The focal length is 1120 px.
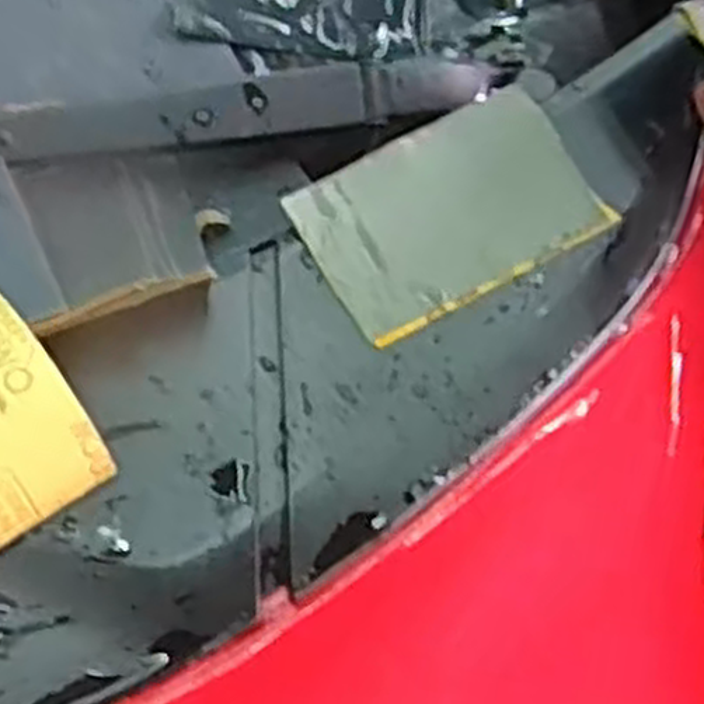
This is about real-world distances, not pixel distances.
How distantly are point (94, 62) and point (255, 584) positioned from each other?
24.5 centimetres

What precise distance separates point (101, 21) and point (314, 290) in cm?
16.5

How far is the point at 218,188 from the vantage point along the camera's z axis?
48.7 cm

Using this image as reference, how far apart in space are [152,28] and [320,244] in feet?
0.463

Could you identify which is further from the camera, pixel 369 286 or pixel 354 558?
pixel 369 286

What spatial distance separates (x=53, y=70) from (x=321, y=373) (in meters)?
0.184

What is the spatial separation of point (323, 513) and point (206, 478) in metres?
0.043

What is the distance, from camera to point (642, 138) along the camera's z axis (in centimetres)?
49.3

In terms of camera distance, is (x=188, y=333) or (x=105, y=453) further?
(x=188, y=333)

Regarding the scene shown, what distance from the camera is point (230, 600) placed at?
0.371 m

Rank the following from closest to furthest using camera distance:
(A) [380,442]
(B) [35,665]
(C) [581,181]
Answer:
1. (B) [35,665]
2. (A) [380,442]
3. (C) [581,181]

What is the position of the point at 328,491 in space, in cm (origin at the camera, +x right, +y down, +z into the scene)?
(-0.8, 5.0, 39.6)

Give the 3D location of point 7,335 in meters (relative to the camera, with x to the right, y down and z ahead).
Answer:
(-0.116, -0.006, 0.370)

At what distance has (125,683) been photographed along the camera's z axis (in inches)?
14.18

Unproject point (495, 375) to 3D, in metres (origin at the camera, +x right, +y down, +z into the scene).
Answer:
(0.054, 0.009, 0.434)

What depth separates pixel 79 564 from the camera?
36.9cm

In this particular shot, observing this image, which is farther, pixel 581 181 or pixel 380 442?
pixel 581 181

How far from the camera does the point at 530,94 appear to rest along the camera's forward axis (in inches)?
19.21

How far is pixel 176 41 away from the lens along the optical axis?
0.505m

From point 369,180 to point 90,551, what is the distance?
186 millimetres

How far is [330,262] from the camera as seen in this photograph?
43.9cm

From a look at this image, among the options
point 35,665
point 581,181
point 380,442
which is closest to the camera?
point 35,665

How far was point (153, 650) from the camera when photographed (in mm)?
361
